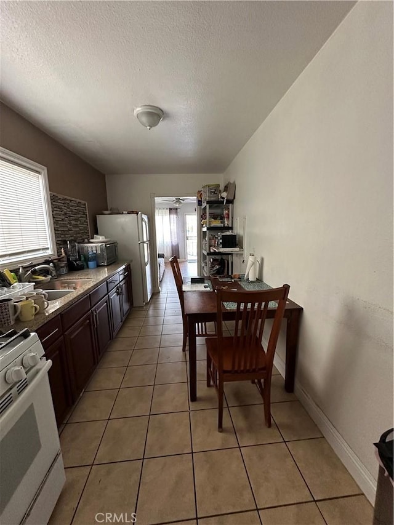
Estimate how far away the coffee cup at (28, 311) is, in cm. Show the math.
Edge pixels: (28, 299), (28, 321)
True span ≈ 13.5 cm
Span in the image = 321 - 299 = 22 px
Focal length ≈ 210 px
Depth = focal length × true span / span in the image = 210 × 13.5 / 22 = 128.9 cm
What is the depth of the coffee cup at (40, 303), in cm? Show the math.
Edge pixels: (32, 295), (43, 311)
True span ≈ 13.1 cm
Span in the image = √((43 - 32)² + (311 - 295)²) = 19 px
Depth = focal length × true span / span in the image = 210 × 13.1 / 19 = 144.8 cm
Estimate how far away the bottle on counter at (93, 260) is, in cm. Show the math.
Edge pixels: (91, 251), (92, 268)
True span ≈ 23.5 cm
Span in the image = √((92 - 91)² + (268 - 251)²) = 17 px
Depth = focal length × true span / span in the image = 210 × 23.5 / 17 = 290.3 cm
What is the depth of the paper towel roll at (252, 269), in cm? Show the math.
Edge pixels: (254, 255), (250, 281)
True span ≈ 28.8 cm
Span in the image = √((254 - 250)² + (281 - 255)²) = 26 px
Depth = focal length × true span / span in the image = 210 × 28.8 / 26 = 232.6 cm
